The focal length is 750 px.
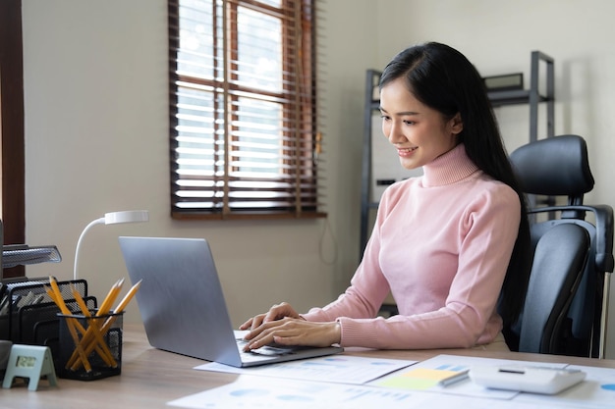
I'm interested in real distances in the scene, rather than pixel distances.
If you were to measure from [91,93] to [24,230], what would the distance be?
1.81ft

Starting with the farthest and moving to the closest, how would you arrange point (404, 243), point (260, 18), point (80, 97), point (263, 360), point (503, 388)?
1. point (260, 18)
2. point (80, 97)
3. point (404, 243)
4. point (263, 360)
5. point (503, 388)

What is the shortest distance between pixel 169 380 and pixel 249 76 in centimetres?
240

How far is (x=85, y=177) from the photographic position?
2598 mm

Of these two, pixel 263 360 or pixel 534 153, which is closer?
pixel 263 360

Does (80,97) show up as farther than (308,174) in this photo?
No

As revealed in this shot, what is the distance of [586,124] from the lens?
11.7 feet

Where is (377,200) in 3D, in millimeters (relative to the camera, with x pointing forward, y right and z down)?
(3820, 356, -20)

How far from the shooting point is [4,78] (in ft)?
7.70

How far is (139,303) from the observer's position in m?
1.41

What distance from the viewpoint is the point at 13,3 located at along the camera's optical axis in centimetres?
236

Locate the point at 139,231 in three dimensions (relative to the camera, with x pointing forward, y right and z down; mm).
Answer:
(2824, -628, 103)

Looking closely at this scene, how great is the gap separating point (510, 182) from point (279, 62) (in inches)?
84.9

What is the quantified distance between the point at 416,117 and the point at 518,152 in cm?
50

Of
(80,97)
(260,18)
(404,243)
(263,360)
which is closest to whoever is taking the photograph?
(263,360)

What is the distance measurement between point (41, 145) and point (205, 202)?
32.6 inches

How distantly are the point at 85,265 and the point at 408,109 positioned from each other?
142cm

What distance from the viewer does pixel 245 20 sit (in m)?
3.43

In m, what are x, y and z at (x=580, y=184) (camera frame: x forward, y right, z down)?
(1.92, 0.70, -0.05)

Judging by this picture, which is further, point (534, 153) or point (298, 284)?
point (298, 284)

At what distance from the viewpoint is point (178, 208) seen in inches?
117

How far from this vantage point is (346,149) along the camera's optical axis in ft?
13.1

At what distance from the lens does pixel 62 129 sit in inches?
99.1
